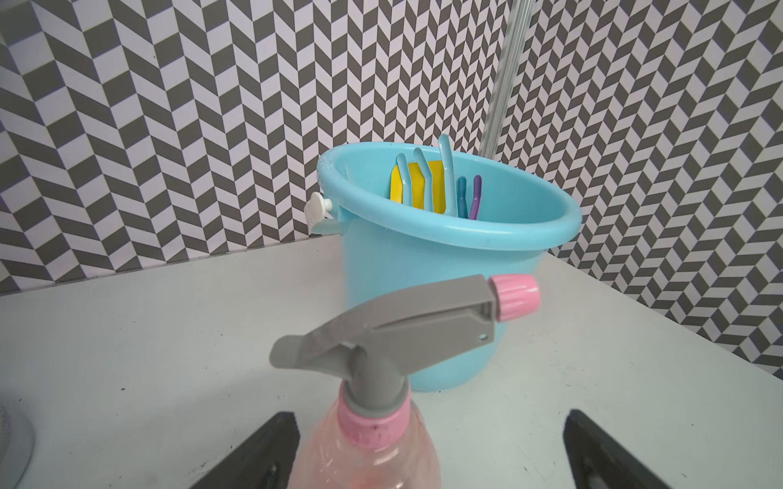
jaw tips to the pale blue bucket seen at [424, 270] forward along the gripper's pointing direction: 0.10 m
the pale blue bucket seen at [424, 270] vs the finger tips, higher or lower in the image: higher
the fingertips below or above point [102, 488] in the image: above
